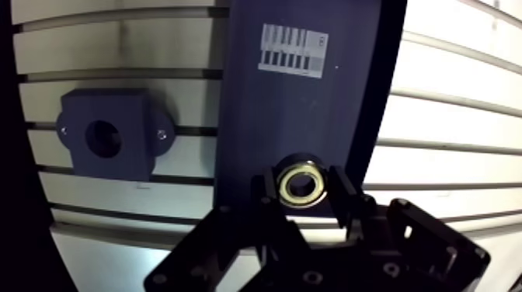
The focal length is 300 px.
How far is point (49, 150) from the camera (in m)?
0.257
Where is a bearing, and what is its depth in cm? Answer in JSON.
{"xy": [301, 186], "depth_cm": 18.2}
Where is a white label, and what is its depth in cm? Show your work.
Pixel: (292, 51)
Edges: (259, 46), (326, 56)
Span in pixels = √((326 − 259)² + (56 − 46)²) = 68 px
Physical span ≈ 5.2 cm
Depth = focal length × physical span / span in pixels = 300 × 5.2 / 68 = 22.9 cm
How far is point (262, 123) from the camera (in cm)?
24.3
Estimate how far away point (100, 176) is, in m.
0.243
